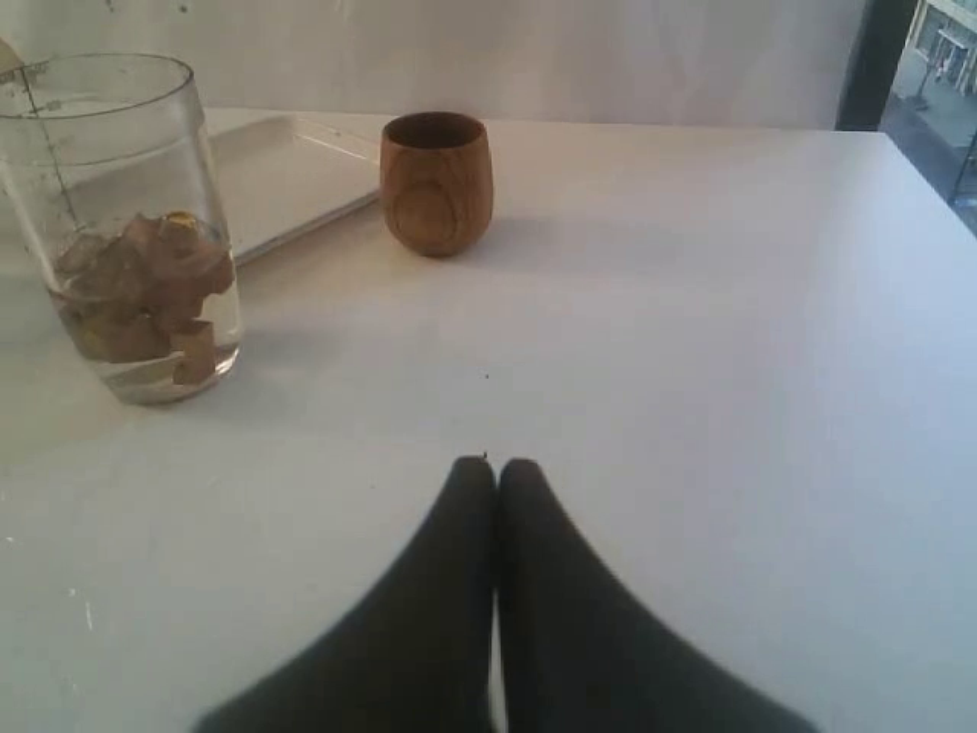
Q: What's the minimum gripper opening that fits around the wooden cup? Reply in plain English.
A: In reality, the wooden cup is 0.072 m wide.
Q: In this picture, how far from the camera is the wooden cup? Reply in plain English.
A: The image puts the wooden cup at a depth of 0.465 m.
